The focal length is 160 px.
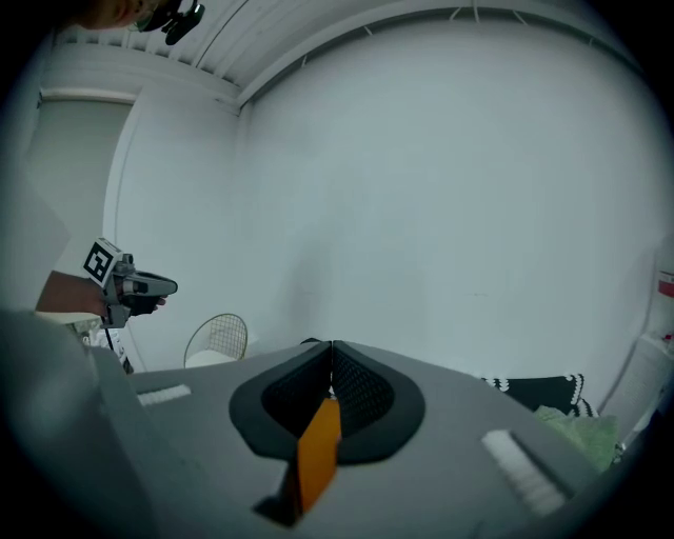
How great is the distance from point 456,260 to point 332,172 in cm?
73.0

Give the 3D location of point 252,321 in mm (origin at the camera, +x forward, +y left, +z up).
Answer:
(1279, 735, -484)

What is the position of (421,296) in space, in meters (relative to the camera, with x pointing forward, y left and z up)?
(0.642, -0.379, -0.129)

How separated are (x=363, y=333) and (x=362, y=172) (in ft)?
2.686

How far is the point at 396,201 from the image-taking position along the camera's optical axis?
0.642 meters

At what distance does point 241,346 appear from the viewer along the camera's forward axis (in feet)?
3.722

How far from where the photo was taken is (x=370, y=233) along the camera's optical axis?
723mm

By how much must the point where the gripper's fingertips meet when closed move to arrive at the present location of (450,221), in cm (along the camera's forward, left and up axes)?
(43.7, -46.7, 23.5)

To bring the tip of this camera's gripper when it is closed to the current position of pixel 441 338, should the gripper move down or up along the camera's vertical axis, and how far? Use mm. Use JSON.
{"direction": "down", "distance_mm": 273}

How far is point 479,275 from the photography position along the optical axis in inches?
20.02

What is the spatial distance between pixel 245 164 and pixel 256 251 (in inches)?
30.59

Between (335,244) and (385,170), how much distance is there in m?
0.437

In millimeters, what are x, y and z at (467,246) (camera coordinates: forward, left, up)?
(523, -522, 80)

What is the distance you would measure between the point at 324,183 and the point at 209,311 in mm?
1330

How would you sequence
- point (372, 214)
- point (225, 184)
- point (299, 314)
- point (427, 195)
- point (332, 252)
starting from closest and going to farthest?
point (427, 195)
point (372, 214)
point (332, 252)
point (299, 314)
point (225, 184)

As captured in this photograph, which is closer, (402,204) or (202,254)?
(402,204)

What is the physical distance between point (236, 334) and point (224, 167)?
147.7cm

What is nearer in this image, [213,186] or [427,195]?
[427,195]

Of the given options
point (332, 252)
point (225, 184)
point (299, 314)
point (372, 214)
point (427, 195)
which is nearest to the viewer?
point (427, 195)

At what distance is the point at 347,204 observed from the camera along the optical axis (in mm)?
759

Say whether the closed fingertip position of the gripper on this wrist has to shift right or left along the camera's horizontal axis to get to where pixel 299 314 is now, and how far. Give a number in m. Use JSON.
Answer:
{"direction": "left", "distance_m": 0.228}

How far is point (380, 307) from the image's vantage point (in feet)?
2.447

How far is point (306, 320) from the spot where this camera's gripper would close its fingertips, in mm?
949

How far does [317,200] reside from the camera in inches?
33.13

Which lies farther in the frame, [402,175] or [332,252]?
[332,252]

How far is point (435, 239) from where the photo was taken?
1.918 feet

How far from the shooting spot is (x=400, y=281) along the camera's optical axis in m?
0.682
